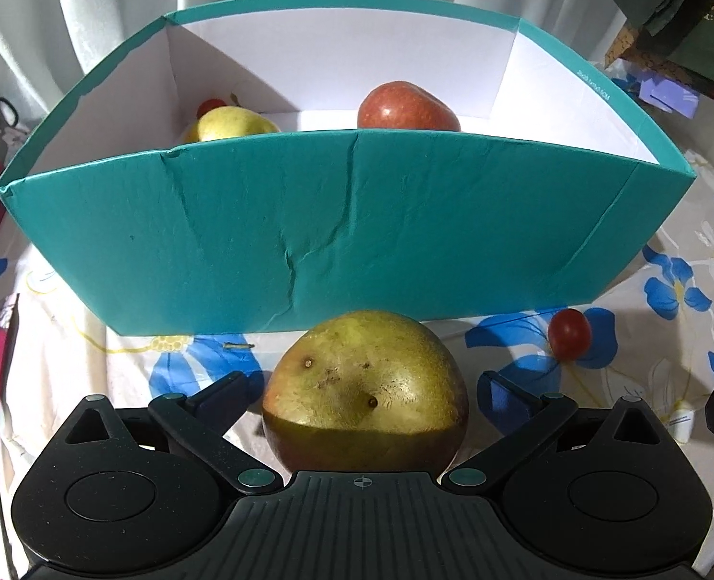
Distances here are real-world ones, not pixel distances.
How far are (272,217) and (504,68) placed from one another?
0.894ft

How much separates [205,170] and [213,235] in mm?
27

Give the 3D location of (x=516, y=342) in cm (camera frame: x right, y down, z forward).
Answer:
(8.5, 2.8, 17.7)

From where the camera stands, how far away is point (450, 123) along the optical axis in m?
0.204

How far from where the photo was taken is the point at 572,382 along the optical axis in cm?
16.5

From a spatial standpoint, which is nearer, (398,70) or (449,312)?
(449,312)

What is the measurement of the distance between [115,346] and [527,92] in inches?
13.22

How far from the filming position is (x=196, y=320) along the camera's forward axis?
0.154 metres

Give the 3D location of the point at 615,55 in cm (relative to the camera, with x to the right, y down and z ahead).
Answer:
(32.8, -29.8, 29.1)

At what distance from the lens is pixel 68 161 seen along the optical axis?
11.5 centimetres

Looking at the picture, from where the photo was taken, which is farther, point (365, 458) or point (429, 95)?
point (429, 95)

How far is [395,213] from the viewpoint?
108 mm

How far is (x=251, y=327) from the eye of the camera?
16.5cm

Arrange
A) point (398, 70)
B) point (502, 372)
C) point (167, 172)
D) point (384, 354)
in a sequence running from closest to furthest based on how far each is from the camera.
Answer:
1. point (167, 172)
2. point (384, 354)
3. point (502, 372)
4. point (398, 70)

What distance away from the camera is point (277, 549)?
0.140 ft

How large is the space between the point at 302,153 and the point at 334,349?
0.185 feet

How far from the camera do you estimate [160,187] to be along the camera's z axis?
86 mm
